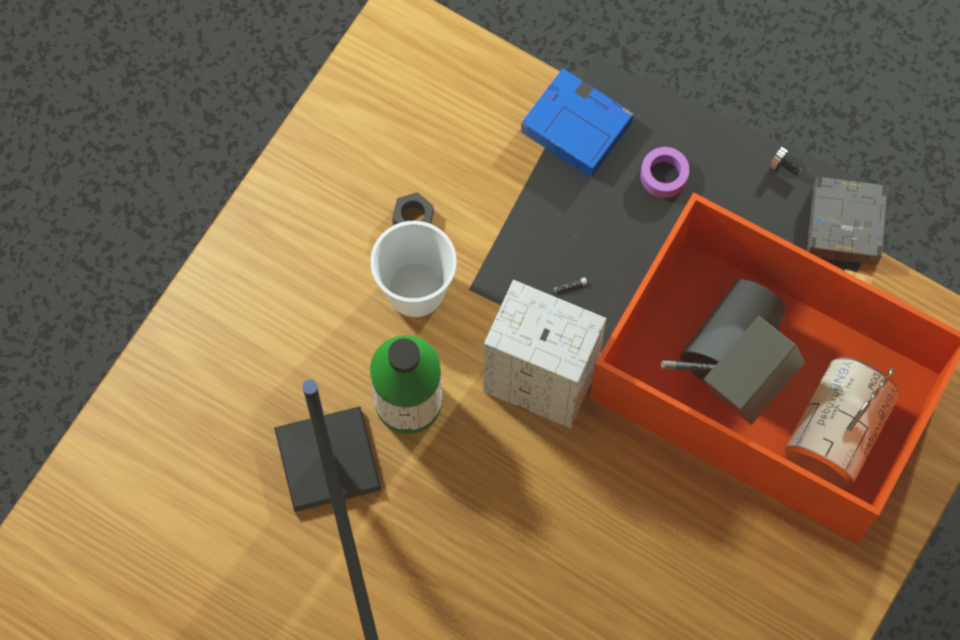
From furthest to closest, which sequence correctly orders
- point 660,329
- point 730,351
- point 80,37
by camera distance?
point 80,37, point 660,329, point 730,351

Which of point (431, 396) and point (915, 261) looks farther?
point (915, 261)

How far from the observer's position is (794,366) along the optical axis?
2.098 meters

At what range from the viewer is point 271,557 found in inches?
84.93

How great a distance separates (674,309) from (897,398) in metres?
0.241

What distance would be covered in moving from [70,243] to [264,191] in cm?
83.1

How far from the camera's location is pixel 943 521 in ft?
9.568

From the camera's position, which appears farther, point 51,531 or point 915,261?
point 915,261

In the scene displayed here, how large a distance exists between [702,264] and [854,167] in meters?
0.889

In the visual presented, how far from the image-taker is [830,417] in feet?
6.974

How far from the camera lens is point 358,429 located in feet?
7.160

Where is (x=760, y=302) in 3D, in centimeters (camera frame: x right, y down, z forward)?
(27.5, -1.7, 216.2)

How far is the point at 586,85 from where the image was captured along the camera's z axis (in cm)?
228.7

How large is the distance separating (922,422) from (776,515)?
18.4 cm

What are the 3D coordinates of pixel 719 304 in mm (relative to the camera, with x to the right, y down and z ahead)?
(237, -15, 2179)

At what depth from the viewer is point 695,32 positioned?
3138mm

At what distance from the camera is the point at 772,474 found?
6.925 feet
